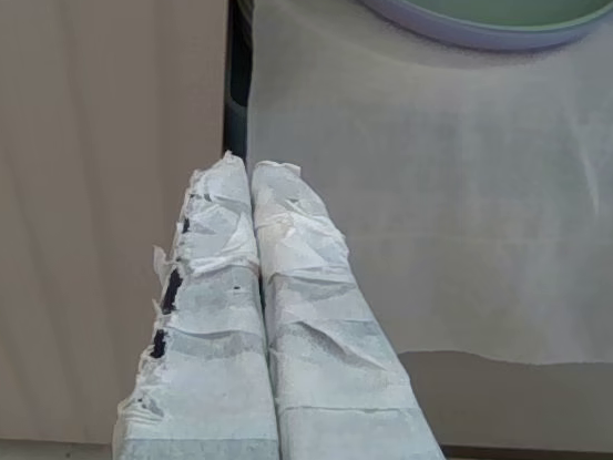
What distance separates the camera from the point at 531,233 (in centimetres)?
46.9

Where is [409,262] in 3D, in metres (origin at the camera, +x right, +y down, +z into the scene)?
(0.063, 0.021, 0.479)

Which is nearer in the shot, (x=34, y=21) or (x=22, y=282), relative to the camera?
(x=34, y=21)

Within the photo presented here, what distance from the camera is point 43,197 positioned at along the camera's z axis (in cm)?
39.7

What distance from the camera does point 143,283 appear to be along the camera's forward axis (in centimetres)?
47.1

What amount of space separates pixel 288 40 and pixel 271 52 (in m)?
0.012

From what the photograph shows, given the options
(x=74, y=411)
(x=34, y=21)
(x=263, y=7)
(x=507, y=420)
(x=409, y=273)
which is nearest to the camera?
(x=34, y=21)

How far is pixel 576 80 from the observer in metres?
0.439

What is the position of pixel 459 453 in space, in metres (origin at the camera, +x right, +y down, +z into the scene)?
(0.153, 0.231, 0.775)

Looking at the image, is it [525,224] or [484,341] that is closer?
[525,224]

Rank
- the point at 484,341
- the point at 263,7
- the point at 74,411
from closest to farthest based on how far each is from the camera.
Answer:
the point at 263,7 → the point at 484,341 → the point at 74,411

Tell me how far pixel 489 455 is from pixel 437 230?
40.6cm

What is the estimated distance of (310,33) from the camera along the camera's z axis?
418 millimetres

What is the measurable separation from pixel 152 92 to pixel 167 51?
0.086 feet

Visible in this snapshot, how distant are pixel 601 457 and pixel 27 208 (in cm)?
64.3

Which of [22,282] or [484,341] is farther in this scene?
[484,341]

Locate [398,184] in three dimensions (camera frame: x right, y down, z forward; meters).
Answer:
(0.052, -0.027, 0.439)

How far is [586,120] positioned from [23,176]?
31.8 cm

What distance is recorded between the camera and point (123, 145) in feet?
1.212

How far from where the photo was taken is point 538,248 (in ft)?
1.566

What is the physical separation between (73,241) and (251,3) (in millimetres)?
181

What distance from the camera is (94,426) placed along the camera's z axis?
64.8 centimetres

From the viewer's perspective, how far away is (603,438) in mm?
743
